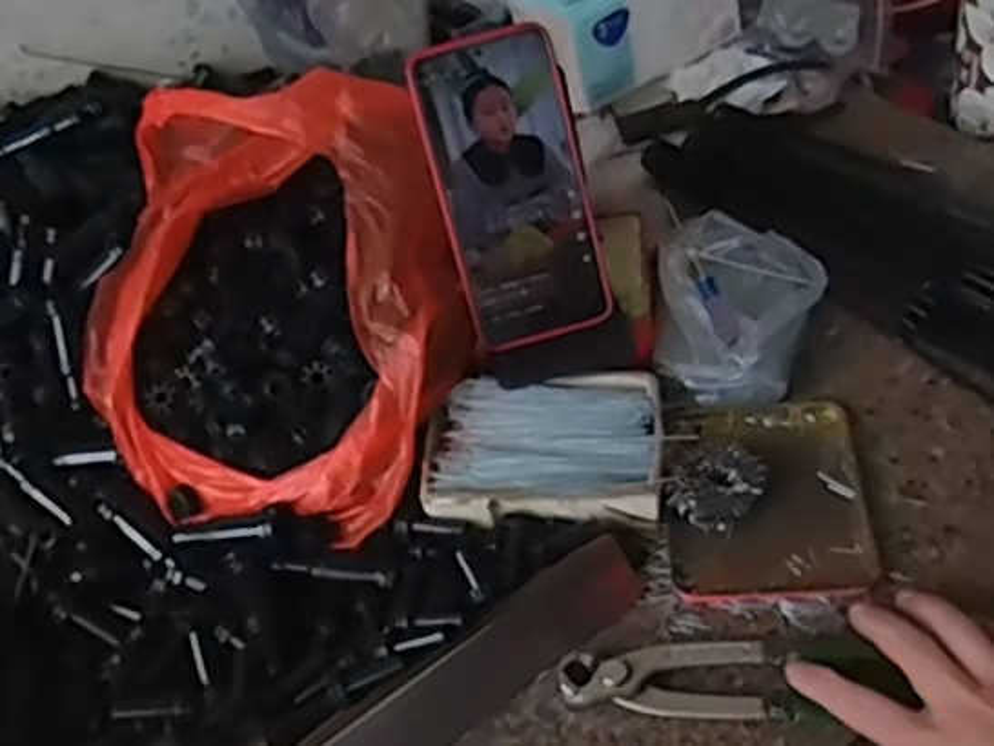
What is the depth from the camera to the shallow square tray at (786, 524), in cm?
56.0
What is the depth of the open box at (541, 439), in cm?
57.6
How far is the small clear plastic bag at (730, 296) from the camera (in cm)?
61.9
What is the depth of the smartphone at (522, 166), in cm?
56.9
